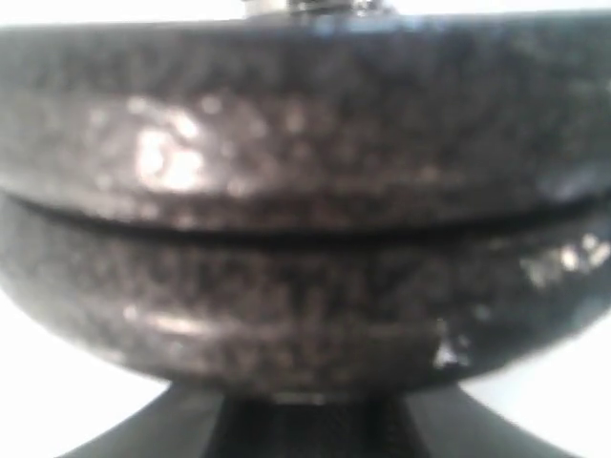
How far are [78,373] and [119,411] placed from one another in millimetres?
24

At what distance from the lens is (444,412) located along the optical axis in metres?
0.067

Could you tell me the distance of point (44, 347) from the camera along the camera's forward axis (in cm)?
19.6

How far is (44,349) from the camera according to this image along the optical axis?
196 millimetres

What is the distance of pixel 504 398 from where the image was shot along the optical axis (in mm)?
205

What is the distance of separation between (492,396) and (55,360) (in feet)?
0.605

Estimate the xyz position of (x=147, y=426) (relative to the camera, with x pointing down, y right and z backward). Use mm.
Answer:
(30, -21, -64)

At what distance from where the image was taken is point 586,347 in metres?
0.210

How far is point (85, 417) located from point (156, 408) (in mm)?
151

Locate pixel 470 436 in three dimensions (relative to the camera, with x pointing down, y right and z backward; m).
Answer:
(0.030, 0.022, -0.062)

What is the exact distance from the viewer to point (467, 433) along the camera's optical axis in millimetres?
62

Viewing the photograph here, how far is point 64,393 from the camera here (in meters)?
0.193

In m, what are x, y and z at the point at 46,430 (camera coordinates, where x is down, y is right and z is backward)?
(0.090, -0.103, -0.190)

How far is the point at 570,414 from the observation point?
0.667 feet

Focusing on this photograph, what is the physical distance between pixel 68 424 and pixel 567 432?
20.7 centimetres

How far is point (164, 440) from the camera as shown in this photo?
0.061 m
